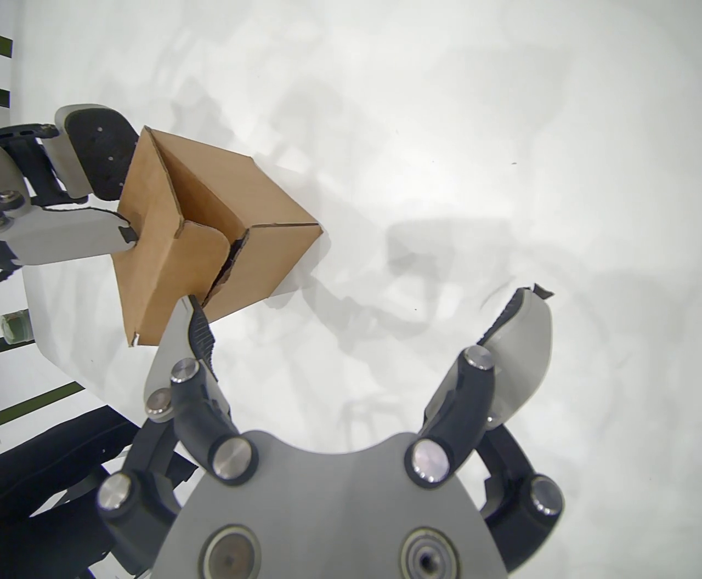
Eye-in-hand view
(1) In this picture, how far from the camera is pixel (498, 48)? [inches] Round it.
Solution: Pixel (498, 48) sits about 5 in away.
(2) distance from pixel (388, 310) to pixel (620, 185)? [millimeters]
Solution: About 151 mm, straight-line.
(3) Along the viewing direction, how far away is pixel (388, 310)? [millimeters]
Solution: Roughly 189 mm from the viewpoint.
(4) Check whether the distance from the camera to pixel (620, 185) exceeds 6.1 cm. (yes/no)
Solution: Yes
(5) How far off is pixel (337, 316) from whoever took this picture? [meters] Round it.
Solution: Pixel (337, 316) sits about 0.20 m away.
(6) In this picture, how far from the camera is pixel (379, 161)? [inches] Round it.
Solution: 7 in or so.
